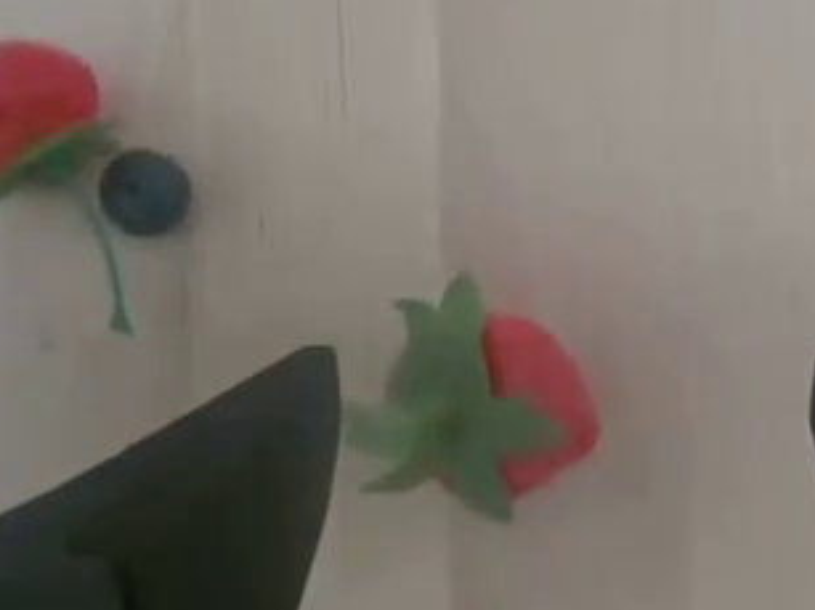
The way the strawberry at pixel (481, 423) must go, vertically in the frame, to land at the small dark ball is up.
Which way the small dark ball moves to reach the strawberry at pixel (481, 423), left or right in the image: right.
